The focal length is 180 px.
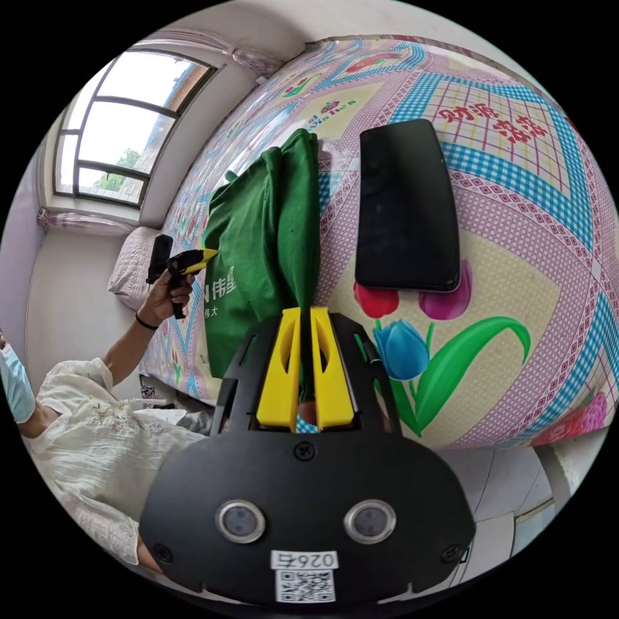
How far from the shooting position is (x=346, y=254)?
187 mm

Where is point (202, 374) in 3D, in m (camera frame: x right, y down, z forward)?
(-0.311, 0.173, 0.450)

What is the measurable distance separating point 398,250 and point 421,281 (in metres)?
0.033

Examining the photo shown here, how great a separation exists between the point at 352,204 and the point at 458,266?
0.132 metres

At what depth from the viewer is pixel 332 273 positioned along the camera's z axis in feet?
0.646

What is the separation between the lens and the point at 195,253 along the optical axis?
303 mm

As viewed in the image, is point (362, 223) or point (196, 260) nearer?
point (362, 223)

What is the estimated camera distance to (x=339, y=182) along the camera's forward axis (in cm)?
19.3

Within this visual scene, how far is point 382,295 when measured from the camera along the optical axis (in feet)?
0.532

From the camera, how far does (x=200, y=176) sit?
0.824 meters

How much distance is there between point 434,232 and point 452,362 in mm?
110

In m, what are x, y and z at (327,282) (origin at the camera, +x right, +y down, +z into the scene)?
(0.019, -0.035, 0.200)

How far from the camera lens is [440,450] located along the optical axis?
4.78 inches

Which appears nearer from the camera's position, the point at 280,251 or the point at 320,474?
the point at 320,474

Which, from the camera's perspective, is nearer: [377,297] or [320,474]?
[320,474]

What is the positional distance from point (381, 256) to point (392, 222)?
3.4 centimetres

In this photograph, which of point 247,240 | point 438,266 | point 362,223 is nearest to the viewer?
point 438,266

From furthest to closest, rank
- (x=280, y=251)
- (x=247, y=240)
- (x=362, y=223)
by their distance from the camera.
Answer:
(x=247, y=240)
(x=280, y=251)
(x=362, y=223)

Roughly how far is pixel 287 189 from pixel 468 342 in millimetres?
270

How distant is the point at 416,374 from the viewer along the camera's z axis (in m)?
0.141

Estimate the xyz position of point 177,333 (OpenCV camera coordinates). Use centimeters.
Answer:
(-54.8, 8.2, 62.6)

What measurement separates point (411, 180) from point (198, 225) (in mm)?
750

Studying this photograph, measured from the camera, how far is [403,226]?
0.136 metres
